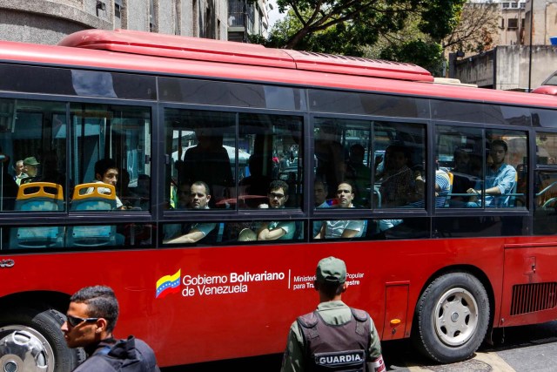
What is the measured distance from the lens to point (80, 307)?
280 centimetres

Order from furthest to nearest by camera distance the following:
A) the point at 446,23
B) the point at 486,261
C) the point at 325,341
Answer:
the point at 446,23 > the point at 486,261 > the point at 325,341

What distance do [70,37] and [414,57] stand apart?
48.0 ft

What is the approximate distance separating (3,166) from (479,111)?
16.1 ft

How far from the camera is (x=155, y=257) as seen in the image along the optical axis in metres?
5.47

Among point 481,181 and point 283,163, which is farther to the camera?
point 481,181

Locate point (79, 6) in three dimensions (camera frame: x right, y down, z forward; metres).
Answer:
(-4.34, -3.91, 14.31)

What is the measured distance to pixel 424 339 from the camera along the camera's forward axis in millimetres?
6902

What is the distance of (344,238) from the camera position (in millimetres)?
6387

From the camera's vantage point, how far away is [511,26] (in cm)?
7269

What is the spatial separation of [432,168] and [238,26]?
30.3 meters

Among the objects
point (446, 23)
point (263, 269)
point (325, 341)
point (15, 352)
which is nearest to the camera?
point (325, 341)

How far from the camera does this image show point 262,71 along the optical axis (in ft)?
20.3

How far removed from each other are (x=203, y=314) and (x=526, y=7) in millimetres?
58599

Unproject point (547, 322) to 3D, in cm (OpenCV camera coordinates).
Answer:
(381, 193, 927)

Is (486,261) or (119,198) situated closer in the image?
(119,198)

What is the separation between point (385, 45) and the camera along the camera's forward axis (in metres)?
36.2

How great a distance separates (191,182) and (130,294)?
1.08 metres

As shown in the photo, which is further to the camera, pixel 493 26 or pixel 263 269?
pixel 493 26

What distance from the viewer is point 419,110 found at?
691 cm

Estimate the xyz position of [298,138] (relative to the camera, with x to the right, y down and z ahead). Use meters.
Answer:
(0.19, -0.45, 6.21)

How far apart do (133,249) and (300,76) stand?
2.32 m

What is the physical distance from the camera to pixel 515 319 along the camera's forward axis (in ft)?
24.5
